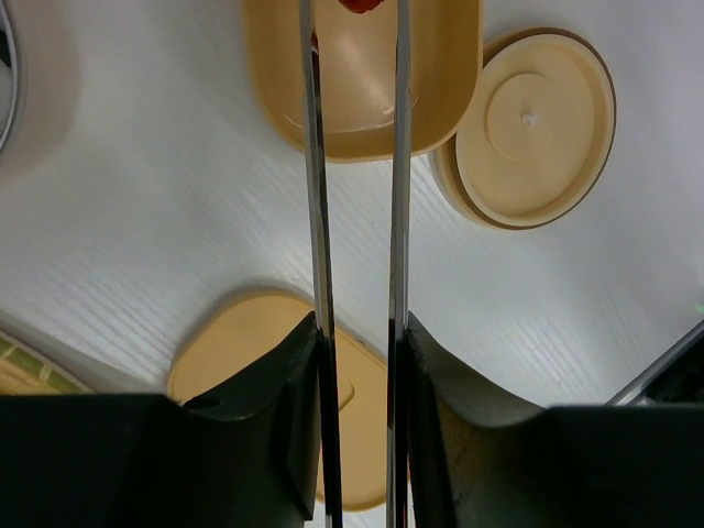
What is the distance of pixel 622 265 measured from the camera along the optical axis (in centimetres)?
31.0

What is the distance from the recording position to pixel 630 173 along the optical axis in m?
0.28

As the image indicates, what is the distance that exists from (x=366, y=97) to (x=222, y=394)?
0.18 m

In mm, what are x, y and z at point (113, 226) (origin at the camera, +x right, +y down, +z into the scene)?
(-119, -19, 208)

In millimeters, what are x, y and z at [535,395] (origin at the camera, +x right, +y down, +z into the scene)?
(137, 101, 329)

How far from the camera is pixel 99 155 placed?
0.644 ft

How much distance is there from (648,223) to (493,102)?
0.17 m

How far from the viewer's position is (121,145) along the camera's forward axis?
0.647 feet

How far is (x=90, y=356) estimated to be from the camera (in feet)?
0.74

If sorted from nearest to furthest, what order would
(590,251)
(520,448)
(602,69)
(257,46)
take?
(520,448) < (257,46) < (602,69) < (590,251)

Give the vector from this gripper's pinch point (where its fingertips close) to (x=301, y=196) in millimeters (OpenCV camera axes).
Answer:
(-31, -56, 80)

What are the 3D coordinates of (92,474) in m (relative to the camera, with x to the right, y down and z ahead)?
(-0.019, 0.015, 0.031)

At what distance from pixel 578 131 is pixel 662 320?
194mm

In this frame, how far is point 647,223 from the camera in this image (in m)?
0.30

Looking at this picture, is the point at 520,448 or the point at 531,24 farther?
the point at 531,24

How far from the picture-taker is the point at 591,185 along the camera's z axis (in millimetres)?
263

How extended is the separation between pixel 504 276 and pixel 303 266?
0.13 metres

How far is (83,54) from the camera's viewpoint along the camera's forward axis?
182 millimetres

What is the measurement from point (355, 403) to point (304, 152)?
0.527ft

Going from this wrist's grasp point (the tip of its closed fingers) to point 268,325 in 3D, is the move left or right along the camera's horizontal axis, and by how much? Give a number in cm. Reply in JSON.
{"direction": "left", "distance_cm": 5.1}

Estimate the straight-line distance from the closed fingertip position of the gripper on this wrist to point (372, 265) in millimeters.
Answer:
106

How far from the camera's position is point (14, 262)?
20.1cm

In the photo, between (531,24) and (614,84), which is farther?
(614,84)

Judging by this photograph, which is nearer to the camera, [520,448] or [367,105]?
[520,448]

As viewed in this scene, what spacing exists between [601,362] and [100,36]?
0.39m

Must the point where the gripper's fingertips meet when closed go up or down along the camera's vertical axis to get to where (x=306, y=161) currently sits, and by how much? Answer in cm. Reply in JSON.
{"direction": "up", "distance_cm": 7.1}

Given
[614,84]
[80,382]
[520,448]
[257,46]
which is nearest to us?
[520,448]
